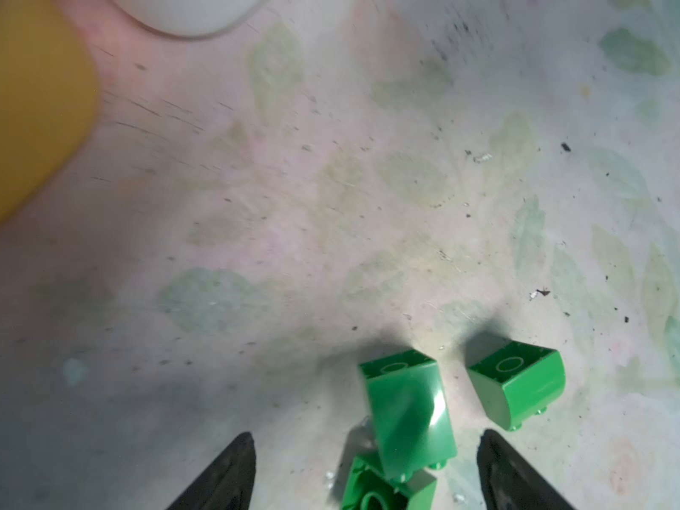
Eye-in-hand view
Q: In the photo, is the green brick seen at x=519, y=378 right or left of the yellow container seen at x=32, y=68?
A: right
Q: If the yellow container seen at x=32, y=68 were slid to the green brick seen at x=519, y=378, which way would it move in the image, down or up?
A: down
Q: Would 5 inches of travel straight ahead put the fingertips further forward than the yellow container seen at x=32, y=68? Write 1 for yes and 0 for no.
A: 1
